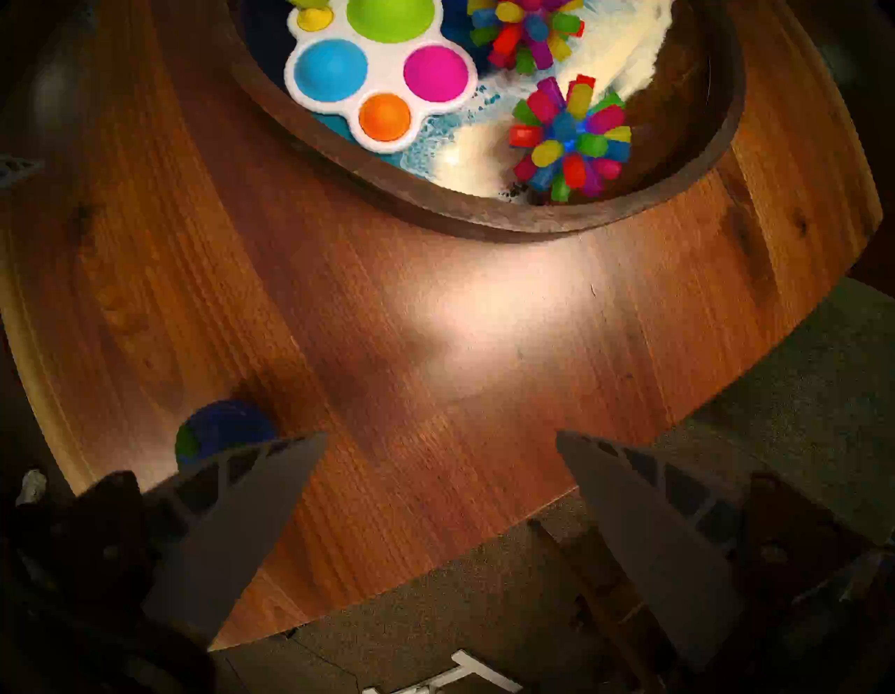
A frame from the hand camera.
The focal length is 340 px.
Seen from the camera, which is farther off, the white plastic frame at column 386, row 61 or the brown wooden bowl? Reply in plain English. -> Of the white plastic frame at column 386, row 61 and the brown wooden bowl, the one with the larger depth is the brown wooden bowl.
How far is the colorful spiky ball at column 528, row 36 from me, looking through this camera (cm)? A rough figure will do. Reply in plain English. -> The depth of the colorful spiky ball at column 528, row 36 is 17 cm.
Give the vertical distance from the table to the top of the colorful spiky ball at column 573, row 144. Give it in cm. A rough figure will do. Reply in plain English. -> The top of the colorful spiky ball at column 573, row 144 is 8 cm above the table.
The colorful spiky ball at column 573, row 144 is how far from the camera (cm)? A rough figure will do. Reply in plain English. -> The camera sees the colorful spiky ball at column 573, row 144 at a depth of 18 cm.
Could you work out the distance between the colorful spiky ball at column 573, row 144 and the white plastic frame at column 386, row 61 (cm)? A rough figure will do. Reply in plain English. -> The distance separating the colorful spiky ball at column 573, row 144 and the white plastic frame at column 386, row 61 is roughly 14 cm.
